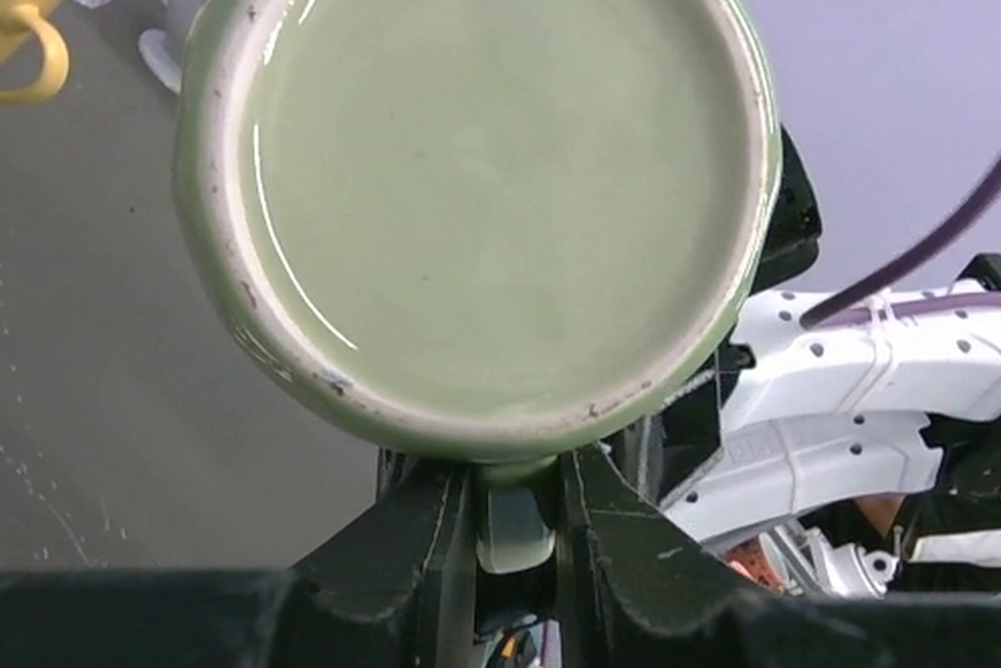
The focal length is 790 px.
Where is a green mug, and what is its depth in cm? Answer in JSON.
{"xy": [475, 172], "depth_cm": 9.1}
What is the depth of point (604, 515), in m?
0.095
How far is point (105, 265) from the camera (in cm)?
46.2
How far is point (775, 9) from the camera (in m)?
0.640
